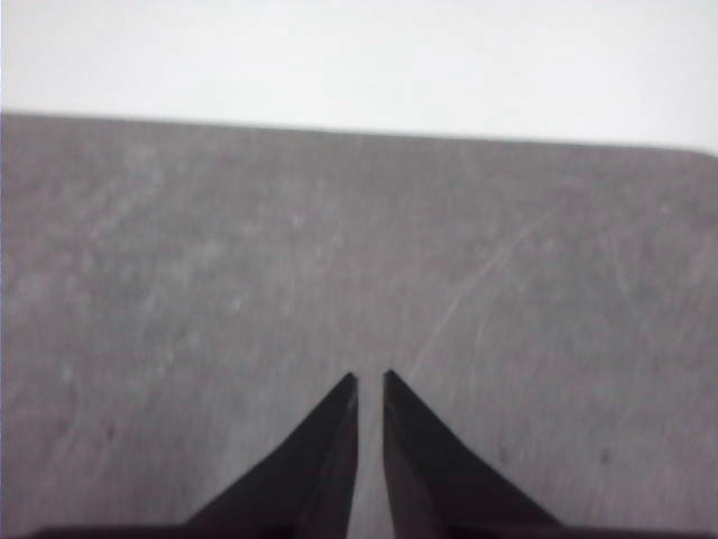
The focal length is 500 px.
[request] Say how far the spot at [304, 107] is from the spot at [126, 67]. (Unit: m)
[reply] 0.232 m
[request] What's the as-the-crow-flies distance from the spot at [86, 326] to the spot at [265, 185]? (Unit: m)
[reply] 0.248 m
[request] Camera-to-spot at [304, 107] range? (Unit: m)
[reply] 0.681 m
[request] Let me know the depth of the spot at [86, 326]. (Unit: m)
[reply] 0.319 m
